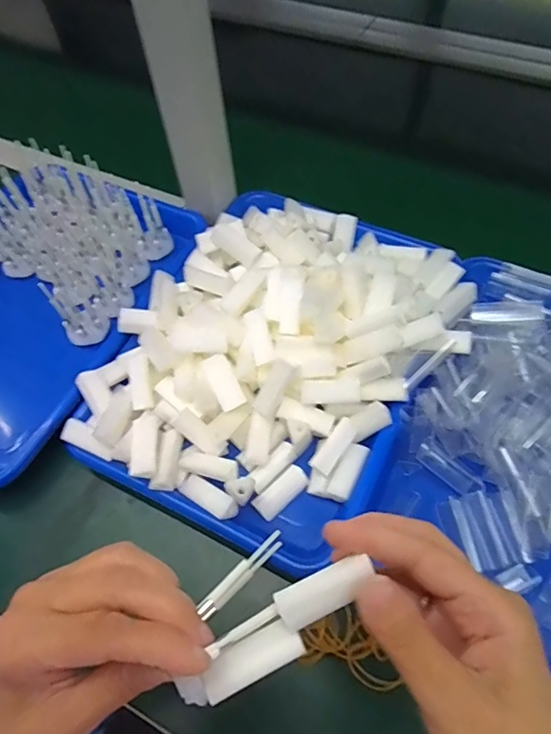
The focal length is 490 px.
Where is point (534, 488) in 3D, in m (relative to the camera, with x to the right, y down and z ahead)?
(0.190, 0.089, 0.361)

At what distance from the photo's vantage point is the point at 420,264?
0.468m

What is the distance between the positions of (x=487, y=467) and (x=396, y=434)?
0.071 meters

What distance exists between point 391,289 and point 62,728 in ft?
1.107

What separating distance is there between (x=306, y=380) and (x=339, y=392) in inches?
1.08

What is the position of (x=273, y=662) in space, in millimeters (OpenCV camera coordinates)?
(-1, 129, 214)

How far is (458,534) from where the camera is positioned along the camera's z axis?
36.8cm

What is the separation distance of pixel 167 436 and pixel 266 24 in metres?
0.727

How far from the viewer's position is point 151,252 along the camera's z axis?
517 millimetres

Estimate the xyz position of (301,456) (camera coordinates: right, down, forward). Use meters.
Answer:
(0.021, 0.074, 0.403)

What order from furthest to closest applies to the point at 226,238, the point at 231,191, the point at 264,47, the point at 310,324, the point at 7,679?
the point at 264,47, the point at 231,191, the point at 226,238, the point at 310,324, the point at 7,679

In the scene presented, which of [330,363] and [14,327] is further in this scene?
[14,327]

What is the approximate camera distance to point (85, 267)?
514 mm

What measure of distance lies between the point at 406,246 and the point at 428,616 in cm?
34.7

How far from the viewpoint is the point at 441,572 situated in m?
0.207

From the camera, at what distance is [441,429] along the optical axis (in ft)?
1.284

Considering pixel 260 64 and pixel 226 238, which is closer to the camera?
pixel 226 238

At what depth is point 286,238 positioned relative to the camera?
1.519 feet

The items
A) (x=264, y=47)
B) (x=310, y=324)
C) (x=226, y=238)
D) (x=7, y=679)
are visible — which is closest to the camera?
(x=7, y=679)

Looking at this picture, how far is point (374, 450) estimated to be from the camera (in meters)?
0.387

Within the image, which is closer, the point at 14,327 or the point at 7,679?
the point at 7,679

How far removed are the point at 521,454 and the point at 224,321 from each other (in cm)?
25.2

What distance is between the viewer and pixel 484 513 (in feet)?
1.206
